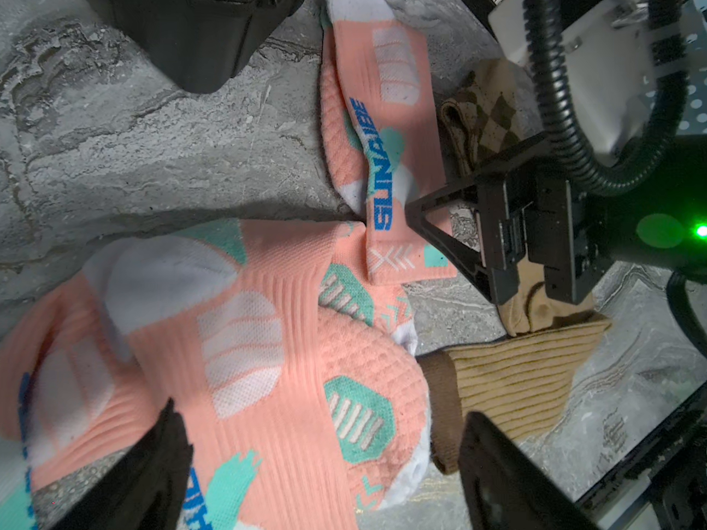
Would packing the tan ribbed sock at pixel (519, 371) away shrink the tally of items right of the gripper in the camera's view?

yes

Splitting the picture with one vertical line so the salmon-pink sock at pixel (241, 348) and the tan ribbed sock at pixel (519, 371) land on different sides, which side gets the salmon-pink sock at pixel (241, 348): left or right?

left

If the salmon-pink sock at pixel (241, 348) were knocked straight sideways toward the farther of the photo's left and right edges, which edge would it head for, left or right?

right

